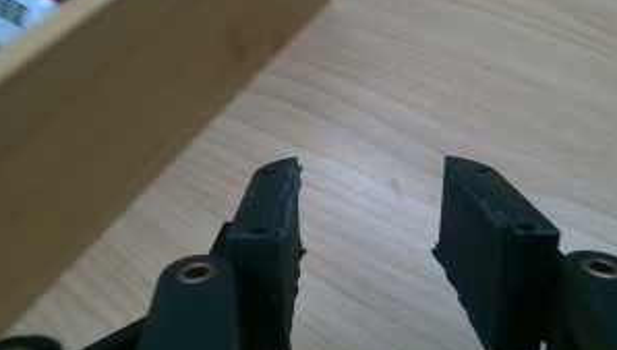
Seen from the camera, of point 232,117 and point 193,307 the further one is point 232,117.
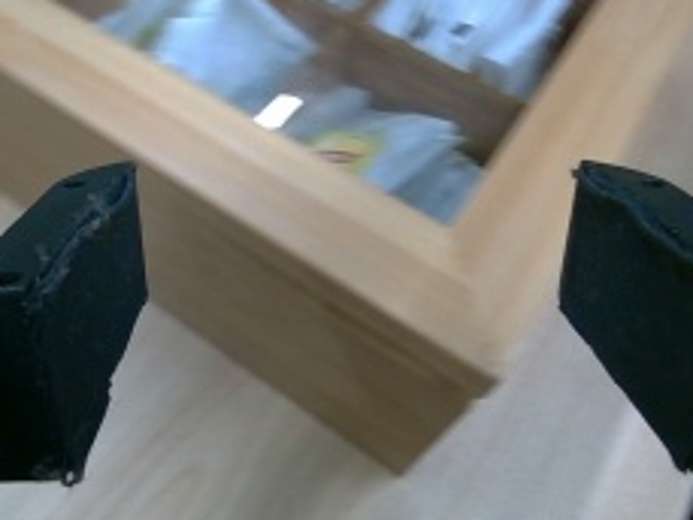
Seen from the camera, of point 170,146 and point 13,424 the further one is point 170,146.
